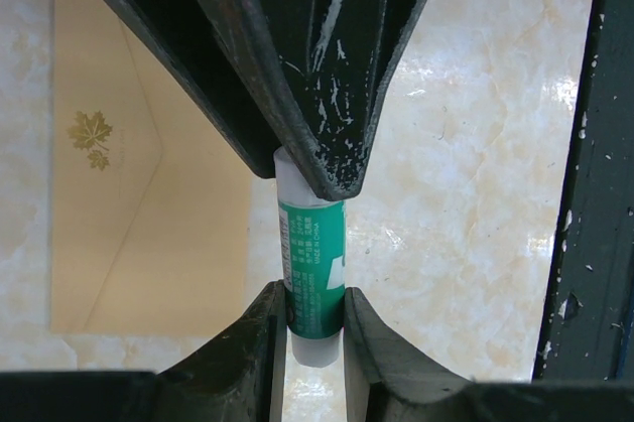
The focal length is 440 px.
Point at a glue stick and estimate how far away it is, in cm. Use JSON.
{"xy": [310, 216], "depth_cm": 11.8}
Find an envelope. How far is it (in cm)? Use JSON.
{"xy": [150, 190], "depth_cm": 25.3}
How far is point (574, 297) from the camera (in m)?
0.308
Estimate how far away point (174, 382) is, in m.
0.070
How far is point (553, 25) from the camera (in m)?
0.280
